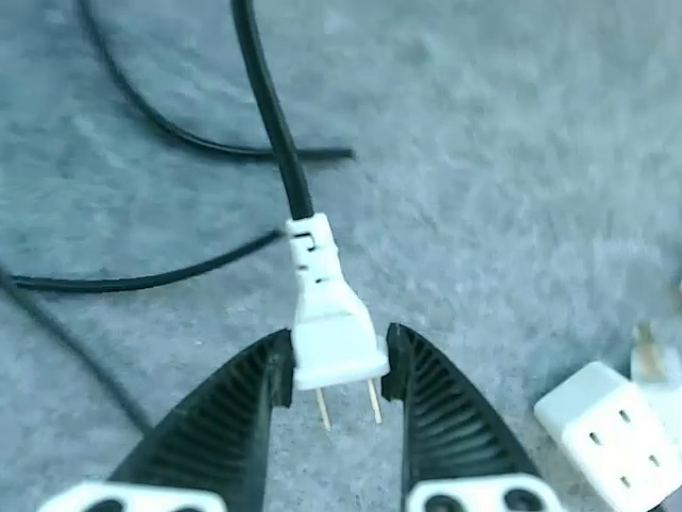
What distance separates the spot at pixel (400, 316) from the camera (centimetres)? ~16.7 centimetres
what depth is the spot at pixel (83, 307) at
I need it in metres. ~0.157 metres
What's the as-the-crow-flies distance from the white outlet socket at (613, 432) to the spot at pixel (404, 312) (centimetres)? ~7.8 centimetres
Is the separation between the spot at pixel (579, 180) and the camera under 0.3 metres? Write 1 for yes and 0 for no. 1
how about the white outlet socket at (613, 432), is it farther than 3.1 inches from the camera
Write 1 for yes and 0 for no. 1
